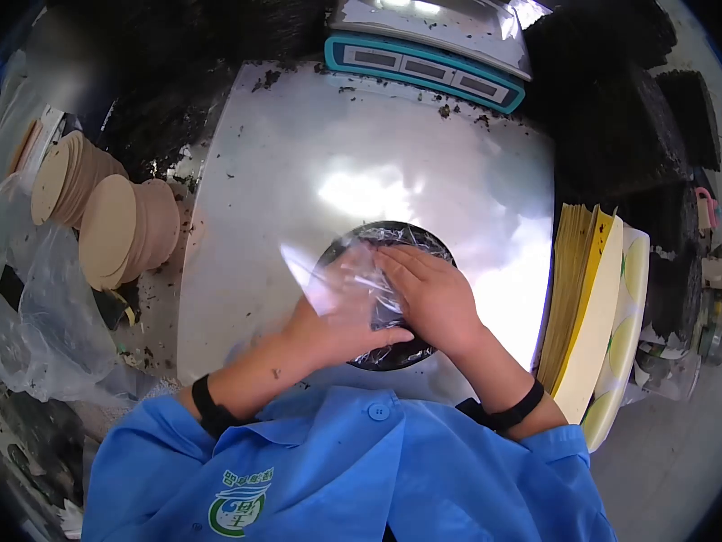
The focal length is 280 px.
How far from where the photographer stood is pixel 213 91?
367mm

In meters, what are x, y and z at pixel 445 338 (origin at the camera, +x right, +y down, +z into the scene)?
(0.087, 0.069, 0.271)

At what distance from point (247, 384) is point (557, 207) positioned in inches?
20.62

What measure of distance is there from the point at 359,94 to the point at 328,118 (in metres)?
0.07

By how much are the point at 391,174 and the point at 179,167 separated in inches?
13.91

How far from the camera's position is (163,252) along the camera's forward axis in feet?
1.19

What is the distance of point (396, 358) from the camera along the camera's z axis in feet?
1.04

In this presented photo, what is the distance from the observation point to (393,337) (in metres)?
0.28

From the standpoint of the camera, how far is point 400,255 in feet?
1.01

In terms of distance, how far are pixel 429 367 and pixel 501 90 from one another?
1.619 feet

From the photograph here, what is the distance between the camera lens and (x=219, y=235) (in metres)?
0.36

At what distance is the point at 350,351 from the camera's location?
273 mm

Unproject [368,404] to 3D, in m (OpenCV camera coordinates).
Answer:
(0.007, 0.133, 0.253)

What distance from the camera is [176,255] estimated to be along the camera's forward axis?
0.38 m

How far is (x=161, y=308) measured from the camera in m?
0.38

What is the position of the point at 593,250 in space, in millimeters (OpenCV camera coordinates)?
(374, -33, 328)

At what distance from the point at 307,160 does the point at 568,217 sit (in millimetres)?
437
